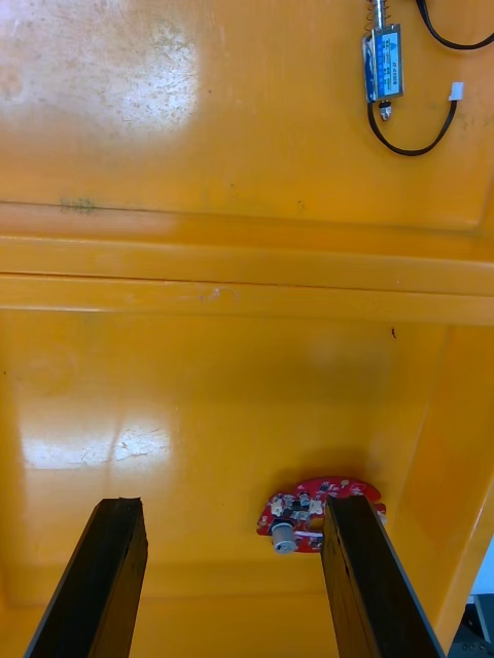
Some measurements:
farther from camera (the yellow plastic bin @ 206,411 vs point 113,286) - The yellow plastic bin @ 206,411.
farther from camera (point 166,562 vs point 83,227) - Point 166,562.
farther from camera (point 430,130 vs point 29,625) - Point 29,625.
